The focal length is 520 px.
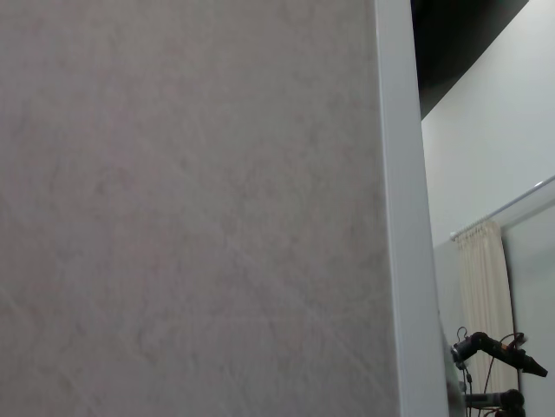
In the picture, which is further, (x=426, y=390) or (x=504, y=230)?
(x=504, y=230)

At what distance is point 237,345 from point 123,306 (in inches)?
5.49

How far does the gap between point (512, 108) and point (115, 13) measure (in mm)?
3654

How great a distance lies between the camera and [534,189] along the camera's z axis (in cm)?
341.5

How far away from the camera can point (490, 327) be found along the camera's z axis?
3.73 m

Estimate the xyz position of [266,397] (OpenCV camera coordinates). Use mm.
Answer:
(-19, 216, 608)

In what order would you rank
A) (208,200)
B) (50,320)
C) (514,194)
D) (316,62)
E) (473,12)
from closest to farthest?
(50,320), (208,200), (316,62), (514,194), (473,12)

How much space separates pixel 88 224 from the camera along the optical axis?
2.092ft

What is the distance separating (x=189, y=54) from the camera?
755 millimetres

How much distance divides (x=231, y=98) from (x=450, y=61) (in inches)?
174.08

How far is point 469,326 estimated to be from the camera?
400.2cm

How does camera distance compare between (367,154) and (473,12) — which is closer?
(367,154)

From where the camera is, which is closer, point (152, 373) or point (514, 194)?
point (152, 373)

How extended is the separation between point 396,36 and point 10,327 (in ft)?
2.21

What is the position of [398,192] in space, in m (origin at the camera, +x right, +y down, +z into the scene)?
(0.162, -0.024, 0.737)

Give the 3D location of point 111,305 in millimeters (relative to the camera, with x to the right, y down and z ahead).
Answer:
(-198, 110, 609)

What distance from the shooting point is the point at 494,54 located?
414.4 centimetres

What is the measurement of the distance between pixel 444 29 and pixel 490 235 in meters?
1.87

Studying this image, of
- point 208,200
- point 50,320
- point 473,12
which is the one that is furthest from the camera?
point 473,12

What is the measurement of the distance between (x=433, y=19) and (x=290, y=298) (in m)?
4.44

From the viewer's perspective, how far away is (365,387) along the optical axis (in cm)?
63.5

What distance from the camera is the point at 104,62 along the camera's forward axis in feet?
2.37

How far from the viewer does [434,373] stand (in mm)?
649
